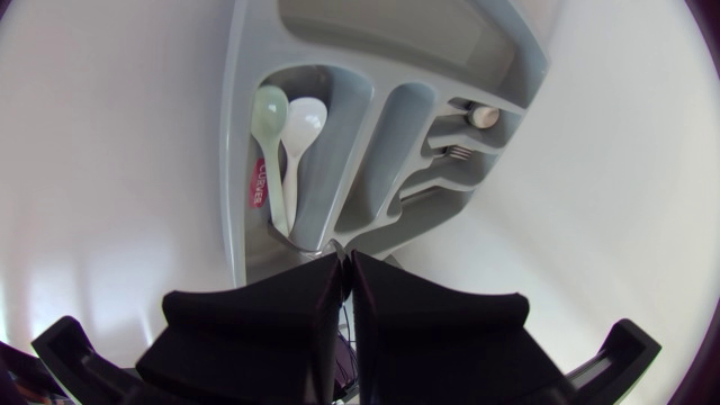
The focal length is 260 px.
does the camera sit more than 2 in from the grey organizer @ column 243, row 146 yes
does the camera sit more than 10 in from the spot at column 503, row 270 yes
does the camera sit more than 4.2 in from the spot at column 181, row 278 yes
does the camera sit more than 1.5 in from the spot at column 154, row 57 yes
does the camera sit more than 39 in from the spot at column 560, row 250 no
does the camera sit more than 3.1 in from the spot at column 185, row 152 yes
